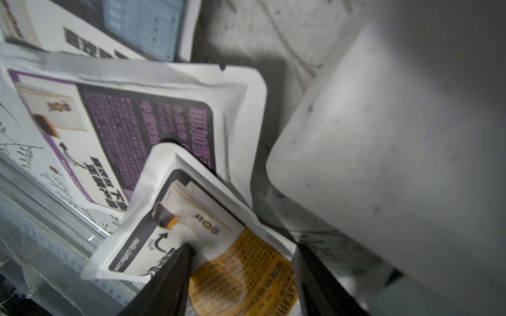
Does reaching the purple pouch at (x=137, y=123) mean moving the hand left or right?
From what I can see, left.

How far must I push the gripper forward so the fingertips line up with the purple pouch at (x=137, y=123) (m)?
Something like 0.009 metres.

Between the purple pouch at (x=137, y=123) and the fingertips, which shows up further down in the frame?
The fingertips are further down in the frame.

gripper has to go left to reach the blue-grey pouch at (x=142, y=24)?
yes

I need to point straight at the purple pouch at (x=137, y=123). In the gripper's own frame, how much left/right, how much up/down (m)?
Move 0.046 metres left and 0.066 metres up.

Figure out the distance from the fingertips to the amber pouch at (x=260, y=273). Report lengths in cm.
1.1 centimetres away.

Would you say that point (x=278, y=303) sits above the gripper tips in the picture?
No.

